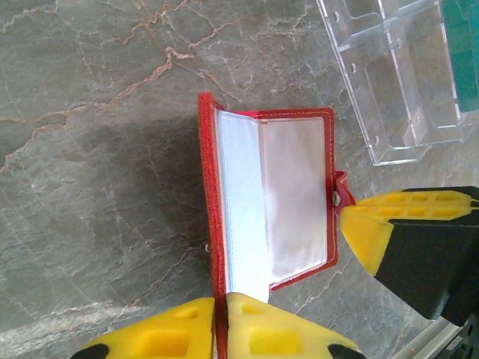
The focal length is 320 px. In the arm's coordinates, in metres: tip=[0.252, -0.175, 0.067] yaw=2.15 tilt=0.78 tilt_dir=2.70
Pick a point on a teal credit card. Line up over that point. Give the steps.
Teal credit card: pixel (463, 43)
Where the gripper would land: (138, 266)
Offset right in the picture: about 0.208 m
Offset up in the picture: about 0.122 m
Picture right, in the arm's axes = (cos(yaw), sin(yaw)) = (cos(2.15), sin(2.15)) = (-0.547, 0.837)
Picture up, in the arm's axes = (-sin(yaw), cos(yaw)) = (-0.837, -0.547)
Move = offset right * picture right + offset up * picture up = 0.208 * (-0.547, 0.837) + 0.122 * (-0.837, -0.547) = (-0.216, 0.107) m
New position = tip + move = (0.252, -0.175) + (-0.216, 0.107) = (0.036, -0.068) m
Distance to move = sqrt((-0.216)^2 + 0.107^2) = 0.241 m
Already lined up (within 0.02 m)? 0.241 >= 0.02, so no
